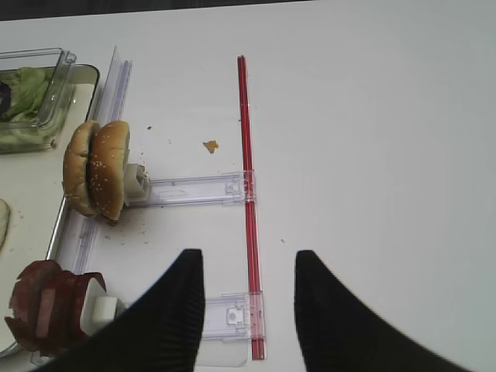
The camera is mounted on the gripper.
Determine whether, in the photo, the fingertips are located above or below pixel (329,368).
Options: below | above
above

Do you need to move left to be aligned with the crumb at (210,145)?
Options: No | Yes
Yes

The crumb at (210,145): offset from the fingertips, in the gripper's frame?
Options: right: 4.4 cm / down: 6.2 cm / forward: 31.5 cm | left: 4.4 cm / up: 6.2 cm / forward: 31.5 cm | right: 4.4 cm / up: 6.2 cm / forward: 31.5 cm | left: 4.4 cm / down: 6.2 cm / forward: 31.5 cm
left: 4.4 cm / down: 6.2 cm / forward: 31.5 cm

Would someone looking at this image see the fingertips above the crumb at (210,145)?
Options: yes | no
no

